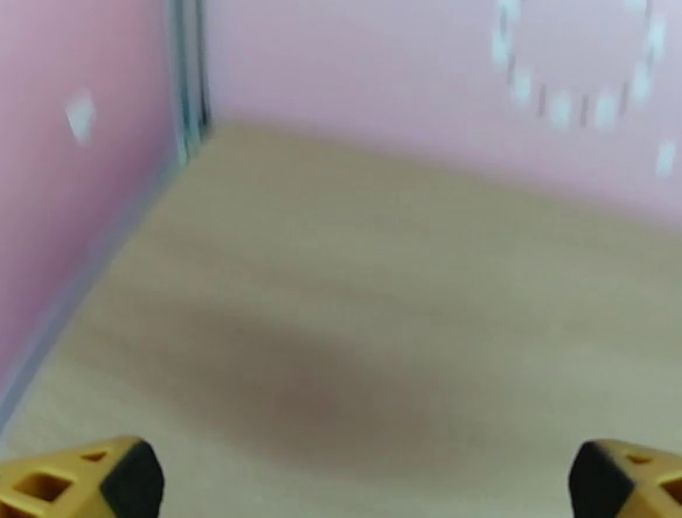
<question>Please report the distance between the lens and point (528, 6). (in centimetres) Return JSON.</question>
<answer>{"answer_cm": 35.9}</answer>
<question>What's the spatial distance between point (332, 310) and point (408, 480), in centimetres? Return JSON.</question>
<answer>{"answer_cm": 12.9}</answer>
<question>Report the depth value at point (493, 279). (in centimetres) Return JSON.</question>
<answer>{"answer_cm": 36.9}</answer>
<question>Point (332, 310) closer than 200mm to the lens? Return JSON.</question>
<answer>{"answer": false}</answer>
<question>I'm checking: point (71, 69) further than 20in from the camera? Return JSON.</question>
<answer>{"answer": false}</answer>
